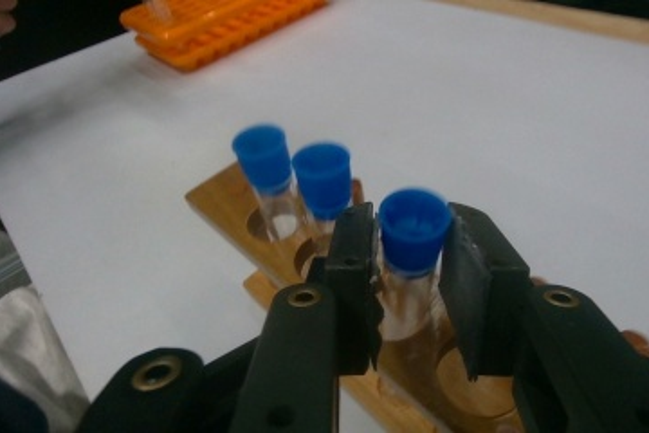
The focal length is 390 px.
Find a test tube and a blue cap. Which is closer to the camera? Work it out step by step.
Test tube: at (260, 148), depth ≈ 11.6 cm
Blue cap: at (321, 159), depth ≈ 9.3 cm
Compare the depths: 9.3 < 11.6
Closer: blue cap
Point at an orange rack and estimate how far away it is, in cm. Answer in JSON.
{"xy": [191, 35], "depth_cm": 41.8}
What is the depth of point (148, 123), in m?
0.379
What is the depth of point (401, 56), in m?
0.406
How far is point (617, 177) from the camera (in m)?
0.260
